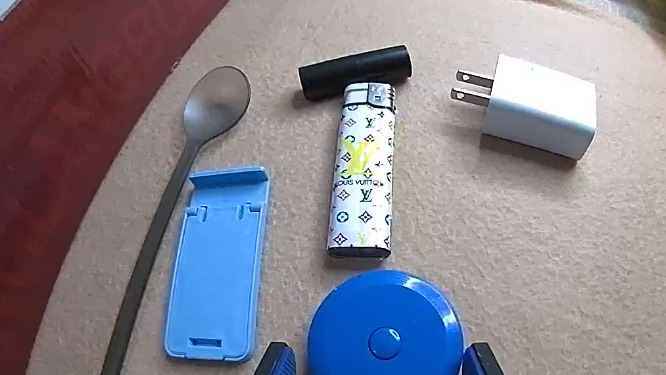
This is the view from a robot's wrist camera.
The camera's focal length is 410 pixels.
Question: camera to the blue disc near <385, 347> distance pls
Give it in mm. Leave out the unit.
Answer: 122

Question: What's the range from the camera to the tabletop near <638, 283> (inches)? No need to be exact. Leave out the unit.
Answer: 6

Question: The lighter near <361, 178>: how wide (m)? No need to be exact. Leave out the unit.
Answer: 0.02

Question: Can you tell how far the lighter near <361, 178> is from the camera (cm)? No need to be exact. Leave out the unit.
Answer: 15

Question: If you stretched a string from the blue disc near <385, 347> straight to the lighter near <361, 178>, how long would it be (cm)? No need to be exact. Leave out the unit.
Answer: 6

